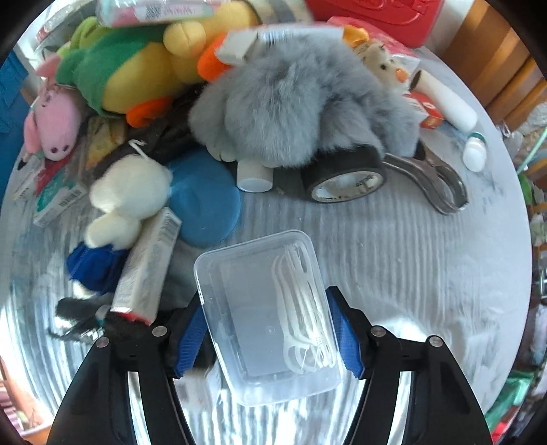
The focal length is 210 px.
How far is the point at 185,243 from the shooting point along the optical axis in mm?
141

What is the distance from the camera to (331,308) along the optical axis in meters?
0.098

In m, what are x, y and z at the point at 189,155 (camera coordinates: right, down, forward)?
(-0.066, -0.060, 0.151)

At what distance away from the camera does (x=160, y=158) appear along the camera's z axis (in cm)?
13.7

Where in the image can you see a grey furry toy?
(297, 102)

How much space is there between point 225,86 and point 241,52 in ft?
0.083

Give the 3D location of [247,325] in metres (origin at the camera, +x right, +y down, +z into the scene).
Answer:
(-0.012, 0.047, 0.097)

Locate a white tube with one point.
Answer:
(448, 102)

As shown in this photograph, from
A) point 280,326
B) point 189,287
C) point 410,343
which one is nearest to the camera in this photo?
point 410,343

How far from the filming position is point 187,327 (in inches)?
3.00

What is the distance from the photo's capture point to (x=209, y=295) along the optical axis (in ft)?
0.331

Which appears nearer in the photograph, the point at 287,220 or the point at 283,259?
the point at 283,259

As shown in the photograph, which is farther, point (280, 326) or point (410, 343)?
point (280, 326)

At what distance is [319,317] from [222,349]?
2.07 inches

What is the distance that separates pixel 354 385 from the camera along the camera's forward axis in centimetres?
12.1

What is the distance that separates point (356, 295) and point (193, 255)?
0.399 ft

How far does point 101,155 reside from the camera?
15.6 cm

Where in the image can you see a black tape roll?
[345, 178]

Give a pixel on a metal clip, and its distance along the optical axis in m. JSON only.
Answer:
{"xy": [434, 181], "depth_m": 0.166}

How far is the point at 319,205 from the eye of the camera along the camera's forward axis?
0.523ft

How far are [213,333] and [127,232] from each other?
0.270ft
